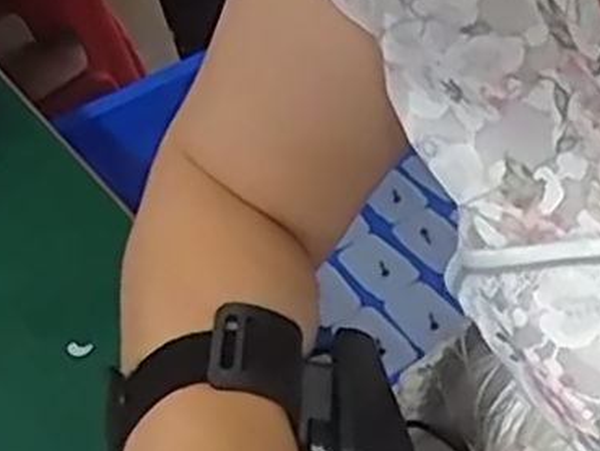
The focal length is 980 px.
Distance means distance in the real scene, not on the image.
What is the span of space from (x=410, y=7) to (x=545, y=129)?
0.161ft

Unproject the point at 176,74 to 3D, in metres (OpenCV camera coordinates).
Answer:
(-0.103, -0.126, 0.826)

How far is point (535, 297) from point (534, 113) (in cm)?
5.0

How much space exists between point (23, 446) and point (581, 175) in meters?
0.251

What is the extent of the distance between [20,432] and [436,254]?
1.527 ft

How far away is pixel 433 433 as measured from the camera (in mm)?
419

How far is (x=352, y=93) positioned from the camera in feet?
1.066

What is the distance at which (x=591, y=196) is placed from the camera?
25.8 cm

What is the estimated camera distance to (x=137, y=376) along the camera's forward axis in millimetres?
325

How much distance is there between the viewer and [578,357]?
0.260m

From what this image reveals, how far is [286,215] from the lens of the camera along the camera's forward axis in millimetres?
358

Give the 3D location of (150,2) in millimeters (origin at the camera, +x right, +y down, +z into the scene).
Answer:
(-276, -411, 1833)

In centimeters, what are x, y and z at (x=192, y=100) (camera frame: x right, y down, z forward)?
(-4.1, -4.8, 37.9)

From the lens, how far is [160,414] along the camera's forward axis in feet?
1.021

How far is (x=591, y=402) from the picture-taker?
259 mm

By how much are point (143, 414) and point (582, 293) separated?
5.63 inches

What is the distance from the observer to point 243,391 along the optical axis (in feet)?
1.021
